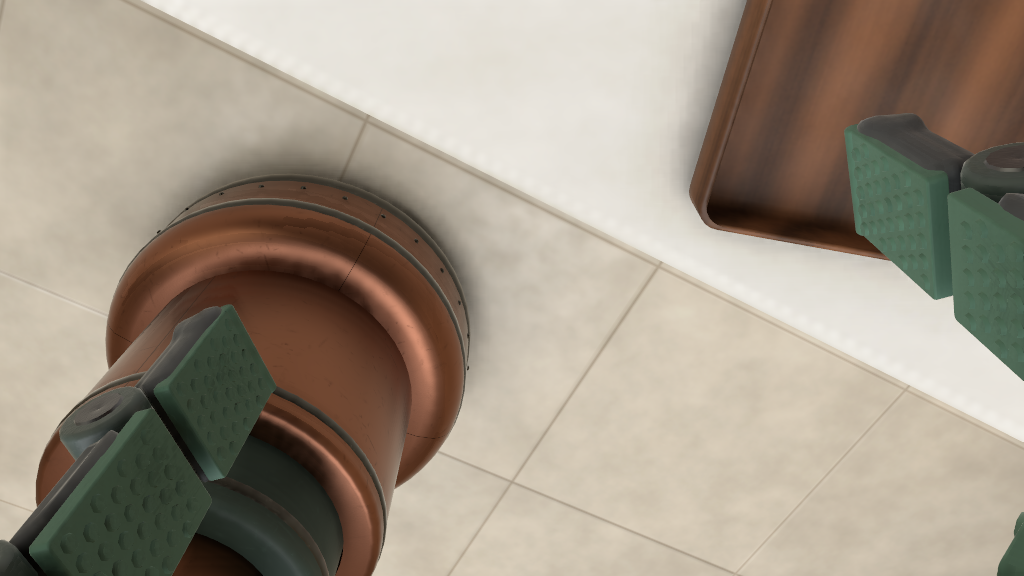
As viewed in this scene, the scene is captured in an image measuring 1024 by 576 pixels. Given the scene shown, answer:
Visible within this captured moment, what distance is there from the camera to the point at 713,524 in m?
1.443

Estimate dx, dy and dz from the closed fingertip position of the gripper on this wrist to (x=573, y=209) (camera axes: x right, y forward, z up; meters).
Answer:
(0.023, 0.175, 0.031)

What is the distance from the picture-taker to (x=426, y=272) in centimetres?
105.6

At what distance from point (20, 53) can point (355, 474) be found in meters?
0.784

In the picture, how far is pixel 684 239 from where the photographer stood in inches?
13.75

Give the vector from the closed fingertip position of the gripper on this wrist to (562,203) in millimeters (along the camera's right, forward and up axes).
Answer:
(18, 173, 34)

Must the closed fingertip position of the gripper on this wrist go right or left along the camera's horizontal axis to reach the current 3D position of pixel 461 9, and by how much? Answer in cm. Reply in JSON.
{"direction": "left", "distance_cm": 2.5}

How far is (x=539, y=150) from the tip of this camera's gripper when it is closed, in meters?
0.170

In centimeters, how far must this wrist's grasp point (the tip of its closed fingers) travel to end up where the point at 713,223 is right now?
16.7

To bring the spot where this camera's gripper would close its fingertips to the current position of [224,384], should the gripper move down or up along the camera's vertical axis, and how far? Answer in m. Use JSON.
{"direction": "down", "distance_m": 0.026}

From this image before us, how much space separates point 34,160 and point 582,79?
110.5 cm

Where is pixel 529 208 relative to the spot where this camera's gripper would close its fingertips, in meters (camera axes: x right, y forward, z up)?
(0.022, 0.983, 0.117)

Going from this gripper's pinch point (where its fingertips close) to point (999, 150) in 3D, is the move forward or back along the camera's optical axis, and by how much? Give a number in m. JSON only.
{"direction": "back", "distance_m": 0.048}

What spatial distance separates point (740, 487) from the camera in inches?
55.12

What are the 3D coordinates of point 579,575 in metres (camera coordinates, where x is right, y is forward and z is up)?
(0.135, 1.509, -0.574)

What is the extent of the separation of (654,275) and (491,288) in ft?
0.856

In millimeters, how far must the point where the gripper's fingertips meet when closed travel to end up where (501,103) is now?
169

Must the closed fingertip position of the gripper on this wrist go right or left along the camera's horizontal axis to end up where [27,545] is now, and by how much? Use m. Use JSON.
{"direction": "left", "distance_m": 0.080}

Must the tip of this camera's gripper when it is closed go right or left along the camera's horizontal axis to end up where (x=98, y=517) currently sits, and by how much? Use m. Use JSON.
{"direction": "left", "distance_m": 0.071}

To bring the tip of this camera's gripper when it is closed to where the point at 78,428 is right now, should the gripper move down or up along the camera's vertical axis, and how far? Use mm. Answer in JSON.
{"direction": "down", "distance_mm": 30}
